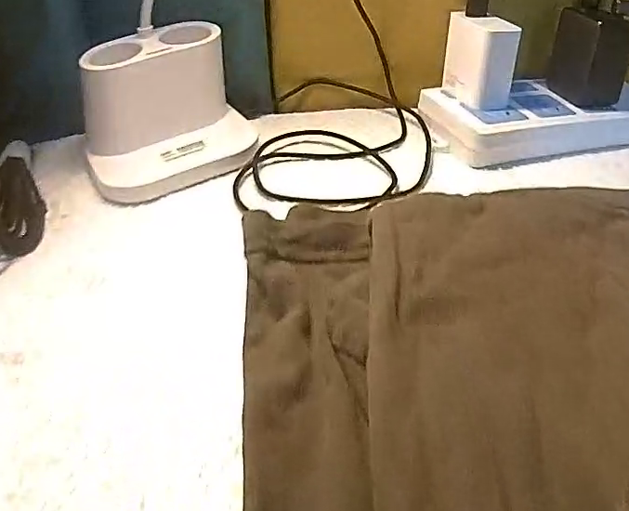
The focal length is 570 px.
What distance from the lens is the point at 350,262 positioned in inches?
9.70

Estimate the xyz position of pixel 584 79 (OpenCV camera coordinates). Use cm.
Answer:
(17.0, -12.7, 34.2)

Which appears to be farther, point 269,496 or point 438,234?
point 438,234

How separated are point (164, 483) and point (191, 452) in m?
0.01

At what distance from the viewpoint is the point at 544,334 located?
0.20 meters

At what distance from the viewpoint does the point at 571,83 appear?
355 mm

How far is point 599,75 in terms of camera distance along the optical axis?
0.34 meters

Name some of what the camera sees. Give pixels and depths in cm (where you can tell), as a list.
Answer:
- coiled black cable (321,172)
- white textured cover (80,424): 20.4 cm
- dark olive garment (545,368): 18.1 cm

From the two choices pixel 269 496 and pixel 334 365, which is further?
pixel 334 365

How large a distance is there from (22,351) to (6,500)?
7.3cm

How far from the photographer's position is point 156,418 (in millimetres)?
204

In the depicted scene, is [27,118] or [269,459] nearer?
[269,459]

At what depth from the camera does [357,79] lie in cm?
39.8

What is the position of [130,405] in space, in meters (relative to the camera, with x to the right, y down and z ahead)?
(-0.073, 0.053, 0.209)

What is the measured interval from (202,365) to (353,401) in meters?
0.07

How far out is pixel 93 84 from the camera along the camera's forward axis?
31.8cm

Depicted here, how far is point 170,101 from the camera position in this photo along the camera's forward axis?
1.119 feet

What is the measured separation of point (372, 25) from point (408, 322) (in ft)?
0.78
